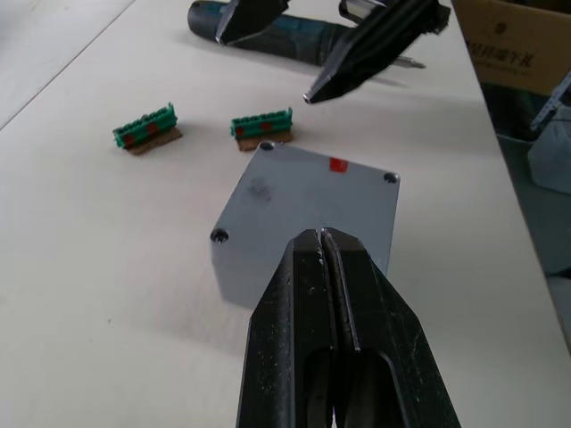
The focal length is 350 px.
I want to know how far the electric screwdriver located at (294,33) is from the camera. Measure in cm.

about 32.1 centimeters

between the spot at (142,14) and the spot at (155,145) which is further from camera

the spot at (142,14)

how far away is the spot at (166,135) from the camera in this shot
Measure in cm.

about 26.7 centimeters

I need the actual distance from the spot at (155,145) to the electric screwdriver located at (294,33), not the on-screen one. Measure in cm.

about 16.7 centimeters

What's the depth to the spot at (74,359)? Measure in cm.

about 16.8 centimeters

how far away is the spot at (4,285) from the camera in this shot
Measure in cm.

about 18.9 centimeters

Depth to the spot at (243,214), please. Measure in cm.

about 16.1 centimeters

